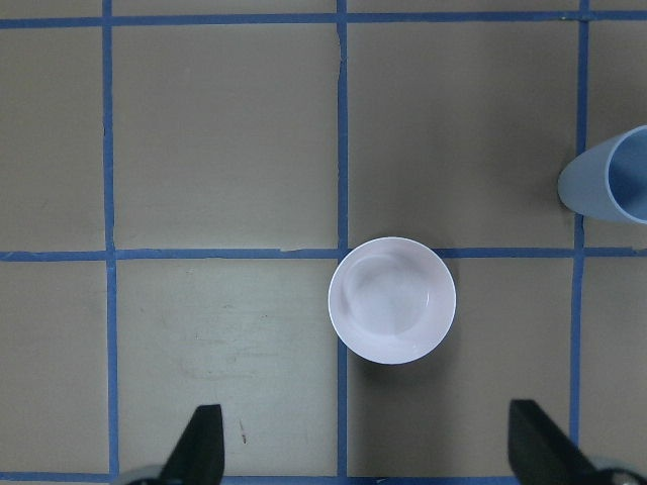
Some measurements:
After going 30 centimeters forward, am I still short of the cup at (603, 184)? No.
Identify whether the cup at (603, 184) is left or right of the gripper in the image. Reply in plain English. To line up with the cup at (603, 184), the gripper must shift right.
